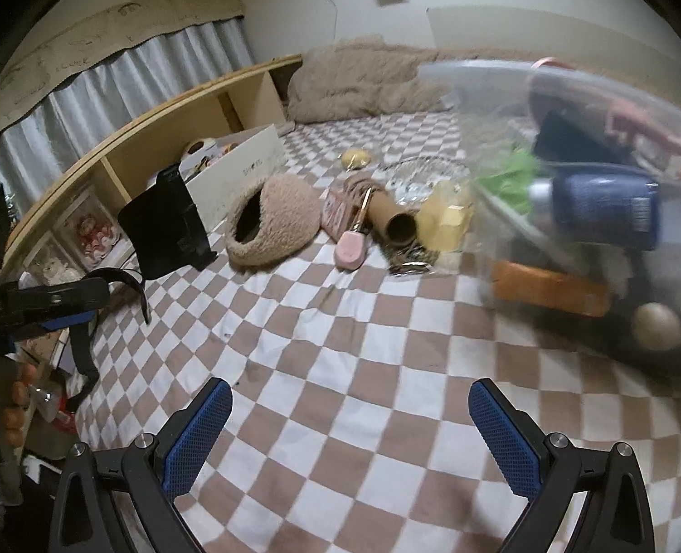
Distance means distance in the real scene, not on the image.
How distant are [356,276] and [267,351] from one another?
12.7 cm

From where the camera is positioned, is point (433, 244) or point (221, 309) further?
point (221, 309)

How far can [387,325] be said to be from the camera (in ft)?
0.832

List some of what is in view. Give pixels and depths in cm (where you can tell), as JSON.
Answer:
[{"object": "tube", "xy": [392, 217], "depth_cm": 29.7}, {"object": "container", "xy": [590, 170]}, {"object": "gadget", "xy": [349, 250], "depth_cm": 32.9}, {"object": "slipper", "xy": [274, 220], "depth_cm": 36.2}]

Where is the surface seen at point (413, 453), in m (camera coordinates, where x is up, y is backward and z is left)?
(-0.124, -0.164, -0.051)

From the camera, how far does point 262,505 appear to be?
0.156 m

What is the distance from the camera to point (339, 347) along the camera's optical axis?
250mm

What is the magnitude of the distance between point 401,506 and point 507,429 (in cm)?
12.2

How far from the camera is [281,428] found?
20.6 cm

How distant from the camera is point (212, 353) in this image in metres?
0.291

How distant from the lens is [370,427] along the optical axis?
7.41 inches

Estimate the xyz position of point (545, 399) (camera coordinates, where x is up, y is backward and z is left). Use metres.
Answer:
(-0.089, -0.153, -0.153)

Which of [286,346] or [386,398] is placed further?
[286,346]

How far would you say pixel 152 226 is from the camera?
0.403 m

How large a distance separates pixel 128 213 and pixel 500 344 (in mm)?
566

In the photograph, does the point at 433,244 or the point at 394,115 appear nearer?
the point at 433,244

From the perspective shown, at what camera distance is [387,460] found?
6.51 inches

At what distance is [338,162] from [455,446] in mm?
556
